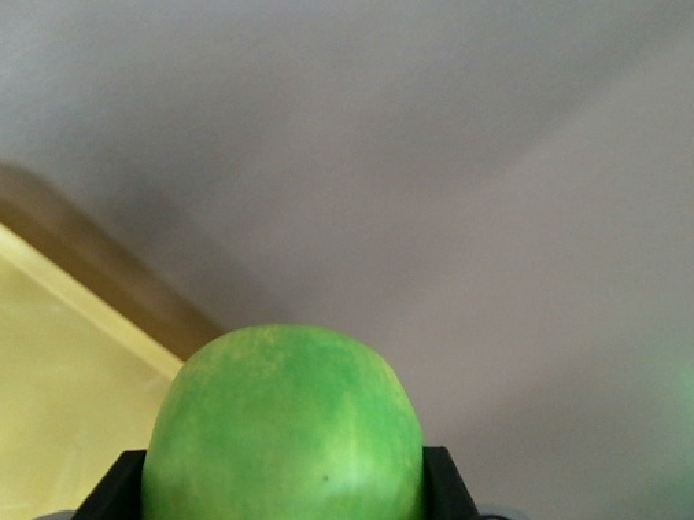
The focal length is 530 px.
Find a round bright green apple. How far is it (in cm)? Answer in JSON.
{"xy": [284, 467], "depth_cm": 12.1}
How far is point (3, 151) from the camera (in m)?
0.26
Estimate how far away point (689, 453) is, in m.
0.47
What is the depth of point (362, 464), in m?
0.12
